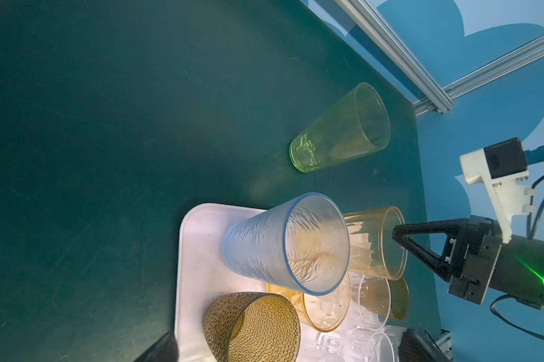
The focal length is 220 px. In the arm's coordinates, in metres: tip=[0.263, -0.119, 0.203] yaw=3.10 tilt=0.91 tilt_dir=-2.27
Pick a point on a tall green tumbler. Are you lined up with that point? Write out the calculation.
Tall green tumbler: at (350, 132)
Where the gripper would land if it went straight down: (179, 296)
Offset right in the picture ≈ 0.153 m
Offset up in the picture ≈ 0.182 m
Picture right, in the arm's axes = (cos(yaw), sin(yaw)) = (cos(3.10), sin(3.10)) = (-0.999, 0.042)
Picture up, in the arm's axes = (-sin(yaw), cos(yaw)) = (-0.042, -0.999)
Move = offset right · picture right + offset up · picture up = 0.153 · (-0.999, 0.042) + 0.182 · (-0.042, -0.999) = (-0.160, -0.175) m
New position = tip + move = (0.263, -0.119) + (-0.160, -0.175) = (0.103, -0.294) m
Distance to move = √((-0.160)² + (-0.175)²) = 0.237 m
Lined up (within 0.02 m)? 0.237 ≥ 0.02, so no
